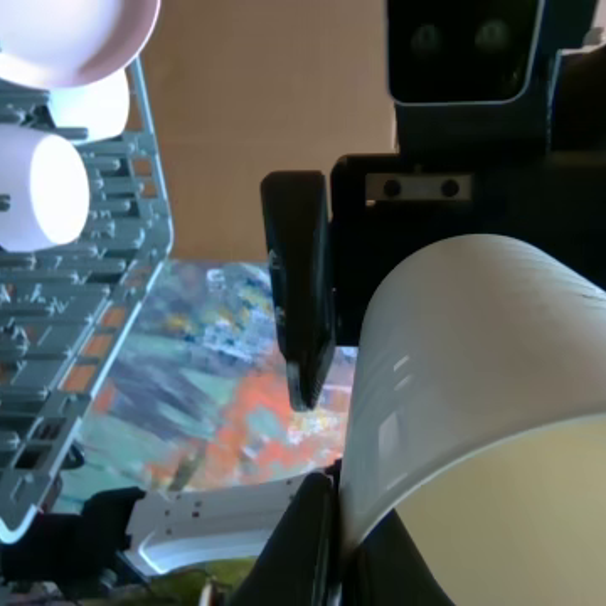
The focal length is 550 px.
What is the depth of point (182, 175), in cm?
88.3
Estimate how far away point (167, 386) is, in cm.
115.4
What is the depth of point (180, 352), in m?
1.099
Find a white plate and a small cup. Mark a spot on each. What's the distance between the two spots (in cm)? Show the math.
White plate: pixel (73, 41), depth ≈ 45.4 cm
Small cup: pixel (27, 169), depth ≈ 45.1 cm
Offset across the image ≈ 11.4 cm
Depth offset = 45.4 - 45.1 = 0.3 cm
Distance = sqrt(offset across the image^2 + depth offset^2) = sqrt(11.4^2 + 0.3^2) = 11.4 cm
